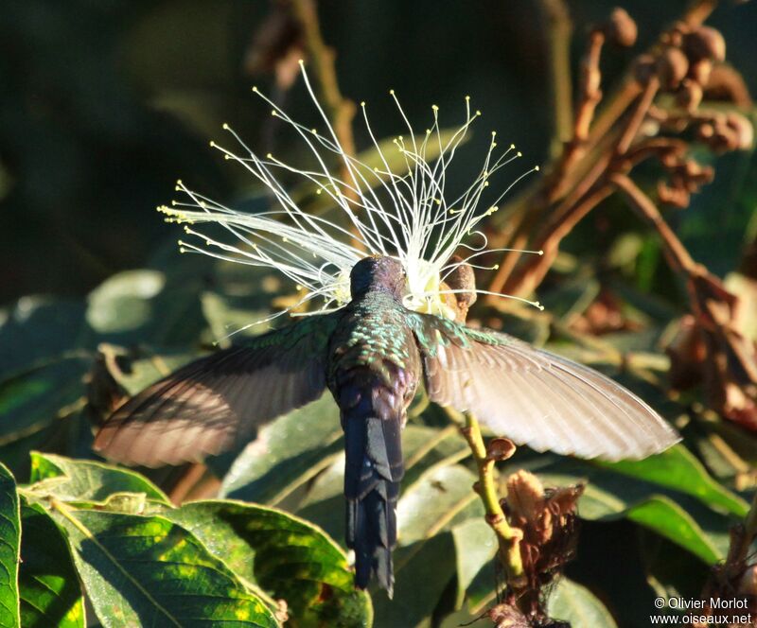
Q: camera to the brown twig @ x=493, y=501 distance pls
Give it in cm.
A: Approx. 48.1 cm
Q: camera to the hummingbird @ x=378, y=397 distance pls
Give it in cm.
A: Approx. 53.4 cm
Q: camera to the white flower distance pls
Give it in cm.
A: Approx. 66.6 cm
